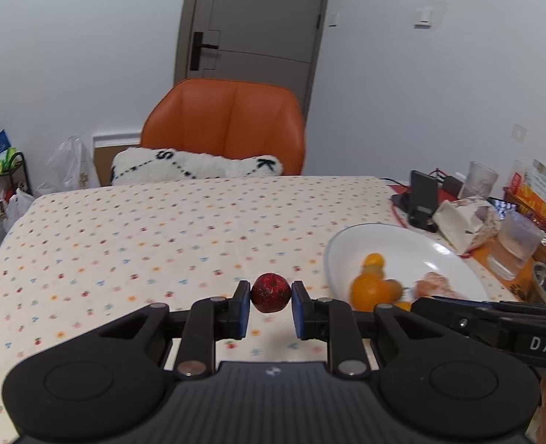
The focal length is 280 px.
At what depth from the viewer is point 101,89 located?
1.203 metres

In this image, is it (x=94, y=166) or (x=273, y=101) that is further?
(x=94, y=166)

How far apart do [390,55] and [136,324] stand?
1.387 metres

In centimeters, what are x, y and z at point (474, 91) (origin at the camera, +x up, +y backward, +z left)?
(46.4, -69.6, -71.5)

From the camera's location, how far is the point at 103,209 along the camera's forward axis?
1.138 feet

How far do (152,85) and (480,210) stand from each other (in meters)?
1.606

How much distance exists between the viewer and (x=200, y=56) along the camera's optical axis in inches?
52.17

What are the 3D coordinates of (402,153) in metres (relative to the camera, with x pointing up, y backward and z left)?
(0.298, -1.082, -0.568)

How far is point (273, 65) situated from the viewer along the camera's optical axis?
1507 mm

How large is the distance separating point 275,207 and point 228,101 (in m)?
0.489

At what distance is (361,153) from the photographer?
1.332m

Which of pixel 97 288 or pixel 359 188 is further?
pixel 359 188

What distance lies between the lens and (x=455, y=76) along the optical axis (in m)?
0.752

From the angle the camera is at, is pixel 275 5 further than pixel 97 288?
Yes

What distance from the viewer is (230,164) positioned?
0.710m

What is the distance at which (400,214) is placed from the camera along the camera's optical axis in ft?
1.534

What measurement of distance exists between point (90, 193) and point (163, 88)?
1.262 metres
